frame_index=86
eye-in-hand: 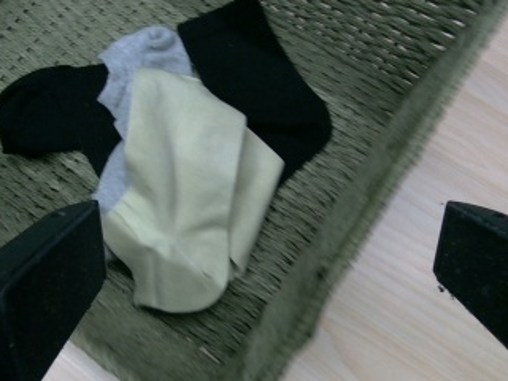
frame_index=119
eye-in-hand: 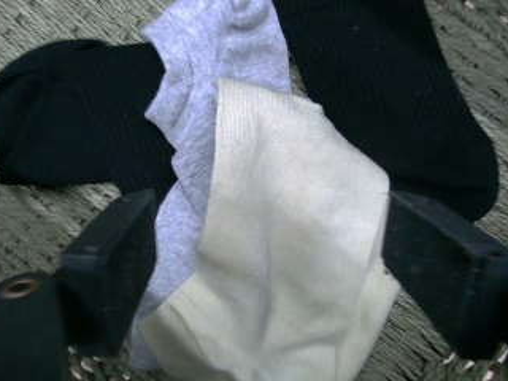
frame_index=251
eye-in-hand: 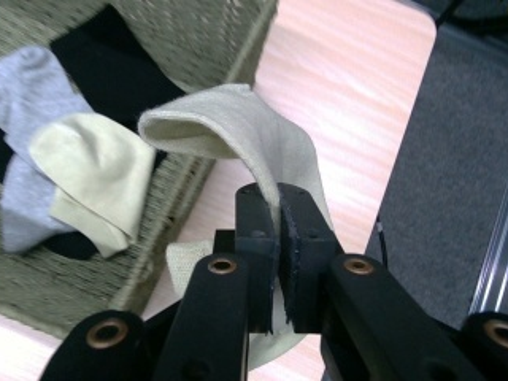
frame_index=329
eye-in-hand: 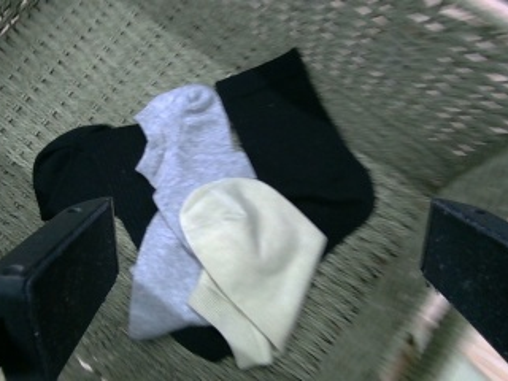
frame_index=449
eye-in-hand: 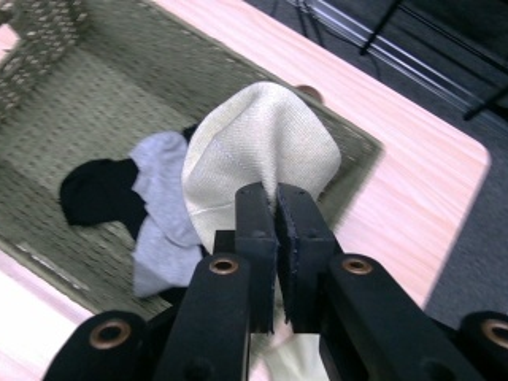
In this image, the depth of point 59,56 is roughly 41.6 centimeters.
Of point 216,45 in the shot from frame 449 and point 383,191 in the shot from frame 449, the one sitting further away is point 383,191 in the shot from frame 449.
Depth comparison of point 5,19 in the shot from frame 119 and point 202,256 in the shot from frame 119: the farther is point 5,19 in the shot from frame 119.
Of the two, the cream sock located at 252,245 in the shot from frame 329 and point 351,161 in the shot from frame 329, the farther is point 351,161 in the shot from frame 329.
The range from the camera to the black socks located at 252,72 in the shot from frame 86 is 27.5 centimeters.
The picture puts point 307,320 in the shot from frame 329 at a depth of 24.6 centimeters.
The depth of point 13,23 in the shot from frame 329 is 29.0 centimeters.
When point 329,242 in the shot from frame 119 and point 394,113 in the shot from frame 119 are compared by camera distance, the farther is point 394,113 in the shot from frame 119.
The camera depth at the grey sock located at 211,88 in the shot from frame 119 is 15.9 centimeters.
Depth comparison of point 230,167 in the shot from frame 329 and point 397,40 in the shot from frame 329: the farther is point 230,167 in the shot from frame 329.
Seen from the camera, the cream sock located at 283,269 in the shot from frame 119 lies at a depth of 14.6 centimeters.
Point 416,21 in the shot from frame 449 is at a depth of 124.1 centimeters.
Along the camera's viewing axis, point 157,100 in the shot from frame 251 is 32.0 centimeters out.
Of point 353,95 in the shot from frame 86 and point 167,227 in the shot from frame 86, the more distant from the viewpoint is point 353,95 in the shot from frame 86.
